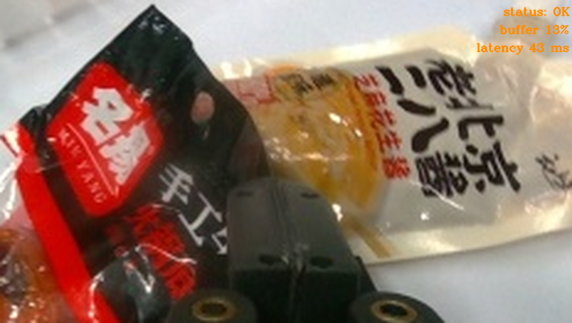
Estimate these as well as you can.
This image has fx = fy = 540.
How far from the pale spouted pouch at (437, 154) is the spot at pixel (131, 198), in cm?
10.1 cm

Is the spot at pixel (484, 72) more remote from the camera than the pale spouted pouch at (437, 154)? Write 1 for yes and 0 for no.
1

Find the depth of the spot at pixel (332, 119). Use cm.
18.6 cm

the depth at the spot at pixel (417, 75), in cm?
20.3 cm

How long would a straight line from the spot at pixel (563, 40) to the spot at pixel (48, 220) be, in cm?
20.8 cm

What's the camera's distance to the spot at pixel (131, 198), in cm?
13.0 cm

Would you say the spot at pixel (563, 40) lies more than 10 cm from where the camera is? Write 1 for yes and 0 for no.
1

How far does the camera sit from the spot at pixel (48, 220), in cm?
13.5 cm

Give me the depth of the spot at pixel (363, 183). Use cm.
17.4 cm

